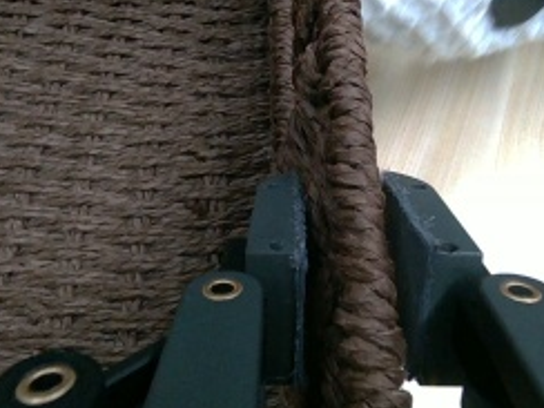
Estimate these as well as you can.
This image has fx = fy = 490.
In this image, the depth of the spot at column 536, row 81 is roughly 26.2 cm.
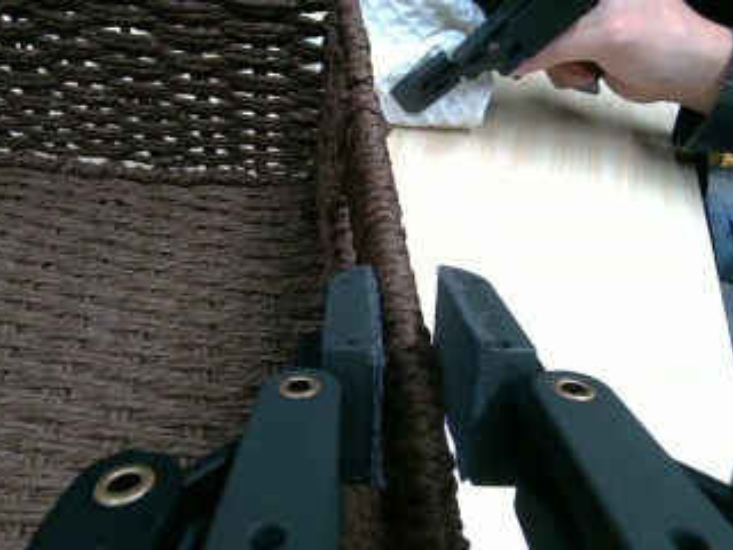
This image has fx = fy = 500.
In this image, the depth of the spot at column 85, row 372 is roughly 20.5 cm.
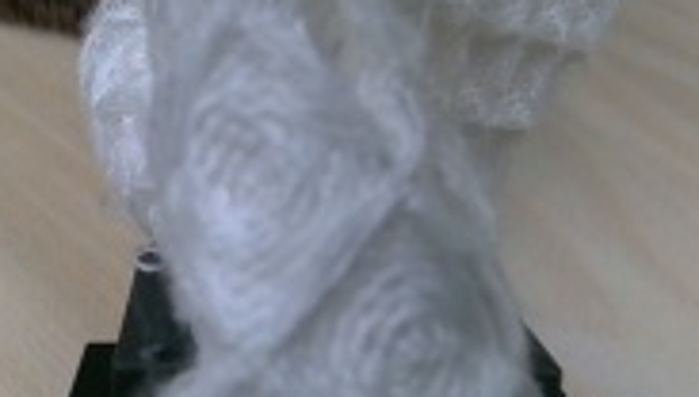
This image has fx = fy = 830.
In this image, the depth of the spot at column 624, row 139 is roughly 16.9 cm.
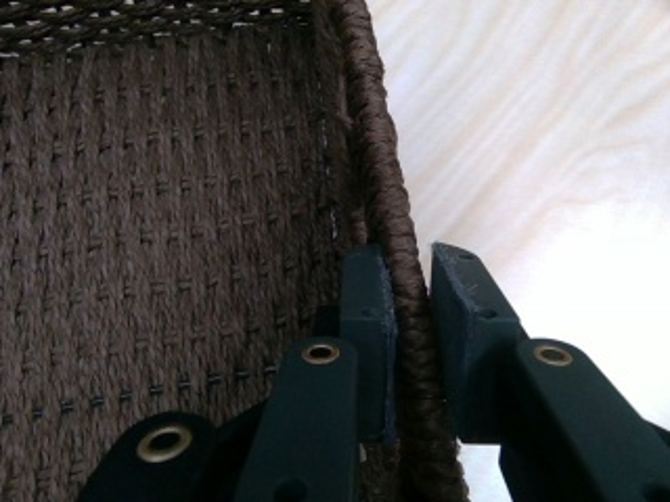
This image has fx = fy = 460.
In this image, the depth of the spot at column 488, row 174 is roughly 23.3 cm.
